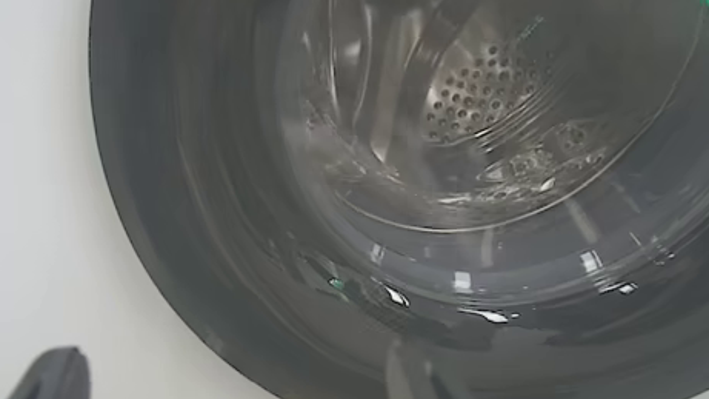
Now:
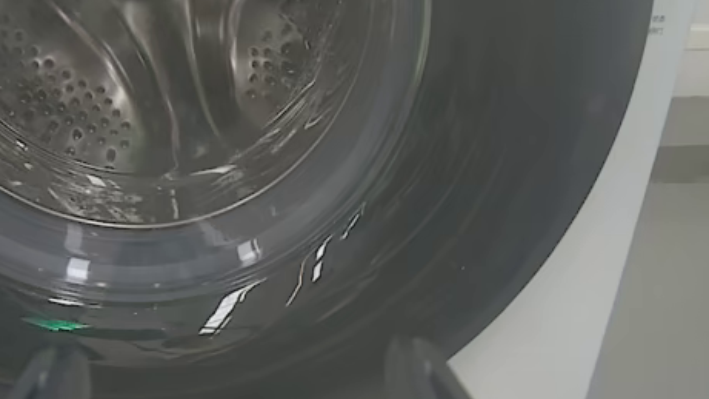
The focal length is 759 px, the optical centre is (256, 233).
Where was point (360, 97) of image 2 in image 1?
[657, 181]
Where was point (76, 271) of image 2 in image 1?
[373, 253]
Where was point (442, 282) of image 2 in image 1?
[678, 350]
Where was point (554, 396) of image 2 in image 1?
out of view
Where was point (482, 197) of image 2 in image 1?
out of view
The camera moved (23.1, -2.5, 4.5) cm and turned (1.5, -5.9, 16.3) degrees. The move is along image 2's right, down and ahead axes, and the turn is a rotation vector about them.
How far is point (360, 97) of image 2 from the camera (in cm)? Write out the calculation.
In image 1: (657, 181)
Lens distortion: small
Corrected for the turn = (657, 181) rotated by (-1.5, 5.9, -16.3) degrees = (730, 70)
Parallax in x = 730 - 360 = 370 px
Pixels from centre = 730 - 256 = 474 px
Depth = (focal length * move right - pixels from centre * move ahead) / parallax = (759 * 23.1 - 474 * 4.5) / 370 = (17532.9 - 2133) / 370 = 15399.9 / 370 = 41.6 cm
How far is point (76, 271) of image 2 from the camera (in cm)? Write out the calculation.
In image 1: (373, 253)
Lens distortion: small
Corrected for the turn = (373, 253) rotated by (-1.5, 5.9, -16.3) degrees = (457, 228)
Parallax in x = 457 - 76 = 381 px
Pixels from centre = 457 - 256 = 201 px
Depth = (focal length * move right - pixels from centre * move ahead) / parallax = (759 * 23.1 - 201 * 4.5) / 381 = (17532.9 - 904.5) / 381 = 16628.4 / 381 = 43.6 cm
